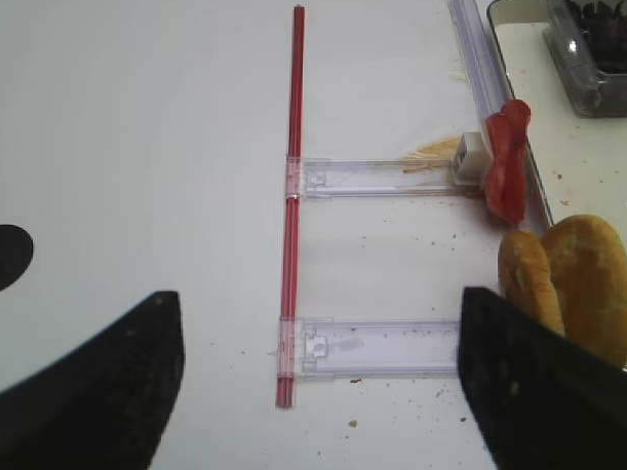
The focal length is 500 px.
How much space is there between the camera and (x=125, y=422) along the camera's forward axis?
92 mm

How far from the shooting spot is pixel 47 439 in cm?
6.5

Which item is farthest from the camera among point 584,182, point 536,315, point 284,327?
point 584,182

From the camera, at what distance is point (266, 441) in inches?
12.20

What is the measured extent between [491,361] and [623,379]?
0.089ft

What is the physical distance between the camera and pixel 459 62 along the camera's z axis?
0.469 m

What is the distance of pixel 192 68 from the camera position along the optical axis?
1.570ft

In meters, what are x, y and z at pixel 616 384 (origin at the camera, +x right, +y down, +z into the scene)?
(0.045, 0.022, 0.076)

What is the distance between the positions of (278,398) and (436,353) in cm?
10.5

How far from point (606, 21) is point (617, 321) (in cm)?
33.3

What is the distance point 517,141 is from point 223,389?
0.257m

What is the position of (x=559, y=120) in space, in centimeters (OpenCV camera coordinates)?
(21.1, -9.8, 42.8)

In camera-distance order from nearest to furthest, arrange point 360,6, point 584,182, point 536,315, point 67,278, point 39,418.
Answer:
point 39,418 → point 536,315 → point 67,278 → point 584,182 → point 360,6

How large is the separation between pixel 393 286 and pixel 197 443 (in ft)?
0.525

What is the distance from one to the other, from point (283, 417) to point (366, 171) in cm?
19.7

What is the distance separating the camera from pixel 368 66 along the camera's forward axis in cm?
47.2

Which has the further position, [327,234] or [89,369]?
[327,234]

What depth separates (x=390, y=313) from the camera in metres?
0.347

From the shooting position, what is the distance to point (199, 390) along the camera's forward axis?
0.326 meters

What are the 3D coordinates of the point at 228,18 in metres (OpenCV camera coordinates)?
(-0.089, -0.225, 0.515)

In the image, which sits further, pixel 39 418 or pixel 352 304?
pixel 352 304

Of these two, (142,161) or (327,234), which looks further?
(142,161)

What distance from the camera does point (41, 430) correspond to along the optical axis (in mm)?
65
